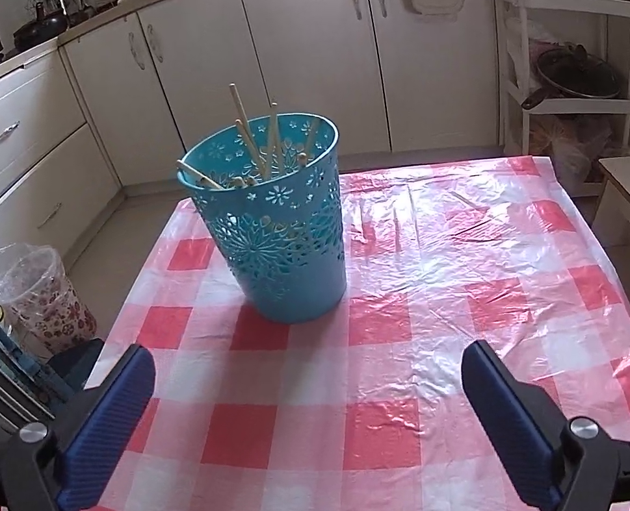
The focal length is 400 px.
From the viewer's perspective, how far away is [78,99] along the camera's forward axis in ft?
4.180

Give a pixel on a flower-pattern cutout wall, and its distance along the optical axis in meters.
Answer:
(277, 232), 0.292 meters

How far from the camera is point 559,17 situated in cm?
84.0

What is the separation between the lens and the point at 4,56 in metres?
1.059

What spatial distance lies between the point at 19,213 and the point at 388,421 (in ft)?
4.219

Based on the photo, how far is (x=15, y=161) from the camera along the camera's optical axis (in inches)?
39.80

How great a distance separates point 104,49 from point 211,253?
1164 millimetres

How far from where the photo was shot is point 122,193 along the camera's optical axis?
158.0 cm

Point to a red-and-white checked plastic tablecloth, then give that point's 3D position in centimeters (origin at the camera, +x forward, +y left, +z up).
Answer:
[374,389], at (30.3, -4.7, -10.6)

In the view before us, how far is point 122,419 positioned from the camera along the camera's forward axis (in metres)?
0.094

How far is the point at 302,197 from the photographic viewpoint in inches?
11.02

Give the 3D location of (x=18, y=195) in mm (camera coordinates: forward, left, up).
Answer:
(1025, 961, 184)

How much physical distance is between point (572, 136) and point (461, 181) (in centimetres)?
70.8

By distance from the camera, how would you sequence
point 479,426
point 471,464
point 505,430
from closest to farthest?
point 505,430 → point 471,464 → point 479,426

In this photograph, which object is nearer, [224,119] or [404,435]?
[404,435]

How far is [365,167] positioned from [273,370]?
3.681 feet

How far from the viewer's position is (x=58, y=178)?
3.951 feet

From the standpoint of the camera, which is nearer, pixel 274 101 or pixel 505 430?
pixel 505 430

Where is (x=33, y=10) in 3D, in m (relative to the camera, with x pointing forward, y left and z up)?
(1.331, 1.403, 1.207)
